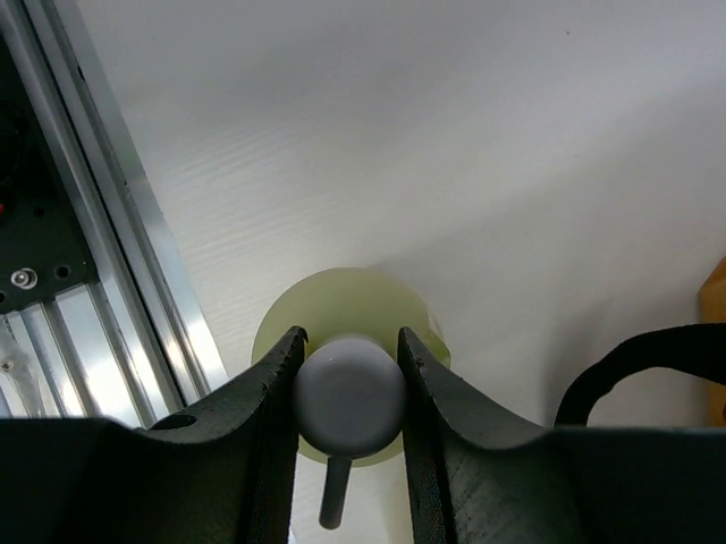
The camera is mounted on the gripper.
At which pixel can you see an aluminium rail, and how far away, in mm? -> column 91, row 227, 280 mm
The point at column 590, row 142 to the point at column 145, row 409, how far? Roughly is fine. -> Approx. 341 mm.
